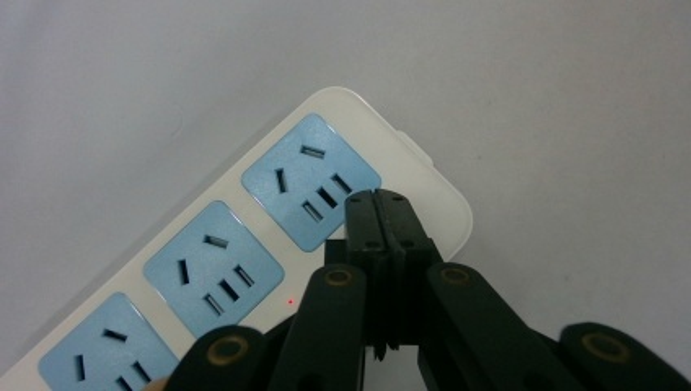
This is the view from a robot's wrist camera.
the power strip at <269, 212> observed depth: 0.11 m.
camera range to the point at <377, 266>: 0.08 m.
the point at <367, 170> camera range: 0.12 m.
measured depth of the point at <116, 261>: 0.14 m.
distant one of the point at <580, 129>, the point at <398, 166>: The point at <580, 129>.
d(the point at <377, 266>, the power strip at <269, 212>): 0.05 m.
